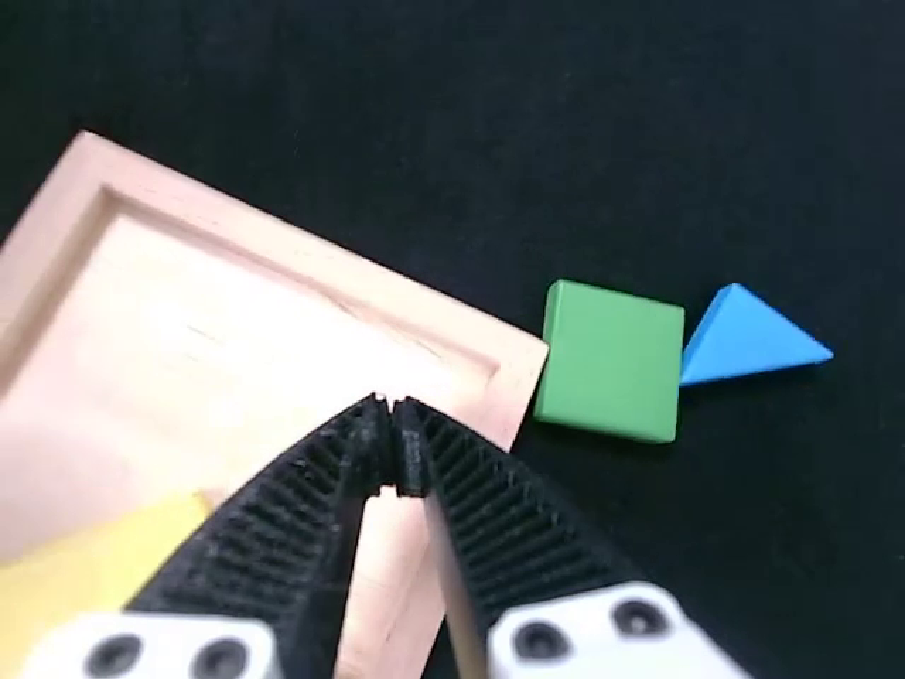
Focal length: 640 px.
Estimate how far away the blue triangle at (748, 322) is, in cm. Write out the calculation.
Actual span ≈ 2.4 cm
Edges: (742, 284), (757, 372)
Span in pixels = √((757 - 742)² + (372 - 284)²) = 89 px
Depth = focal length · actual span / span in pixels = 640 · 2.4 / 89 = 17.3 cm
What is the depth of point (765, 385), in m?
0.179
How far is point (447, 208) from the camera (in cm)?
17.3
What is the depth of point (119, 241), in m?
0.153
